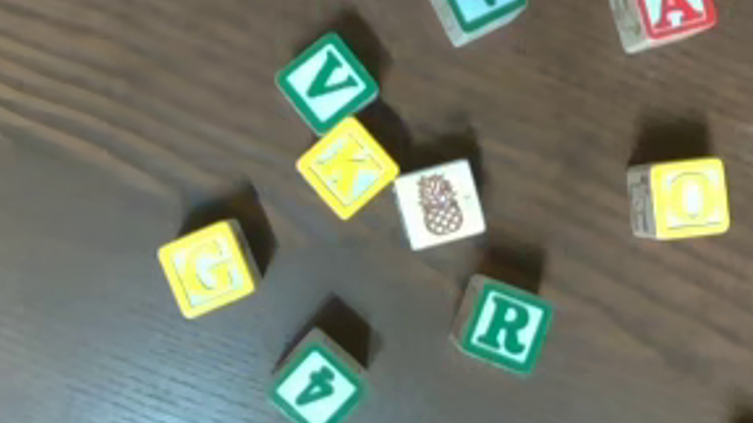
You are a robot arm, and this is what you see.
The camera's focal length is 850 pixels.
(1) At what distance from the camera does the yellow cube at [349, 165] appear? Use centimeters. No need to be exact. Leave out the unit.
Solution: 33
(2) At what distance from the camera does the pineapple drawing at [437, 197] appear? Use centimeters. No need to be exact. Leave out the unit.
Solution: 33
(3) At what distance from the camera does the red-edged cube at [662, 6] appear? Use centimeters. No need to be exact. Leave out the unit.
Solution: 34
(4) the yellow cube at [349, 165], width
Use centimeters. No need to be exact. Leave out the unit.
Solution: 3
